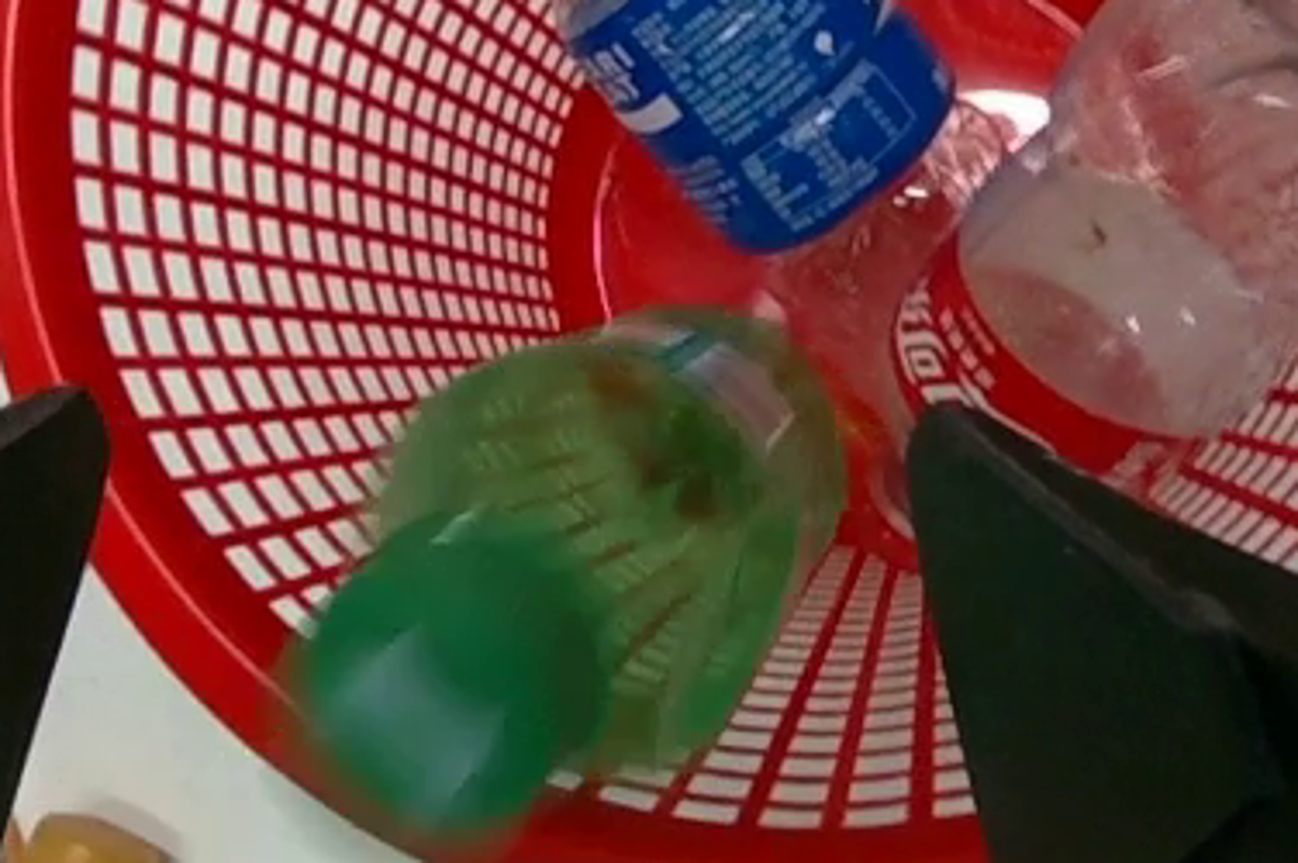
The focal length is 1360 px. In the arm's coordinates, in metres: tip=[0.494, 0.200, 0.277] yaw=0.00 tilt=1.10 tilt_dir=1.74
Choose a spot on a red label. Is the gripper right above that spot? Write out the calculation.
Red label: at (954, 357)
Spot straight below the gripper: (821, 501)
Error right in the picture ≈ 0.040 m
Error up in the picture ≈ 0.035 m
Picture right, in the arm's axes = (cos(yaw), sin(yaw)) = (cos(0.00), sin(0.00)) = (1.000, 0.000)
Picture up, in the arm's axes = (-sin(yaw), cos(yaw)) = (0.000, 1.000)
Move = error right × picture right + error up × picture up = 0.040 × (1.000, 0.000) + 0.035 × (0.000, 1.000) = (0.040, 0.035) m
Goal = tip + move = (0.494, 0.200) + (0.040, 0.035) = (0.534, 0.235) m
Length of the move = √(0.040² + 0.035²) = 0.053 m
Lined up (within 0.02 m)? 0.053 ≥ 0.02, so no
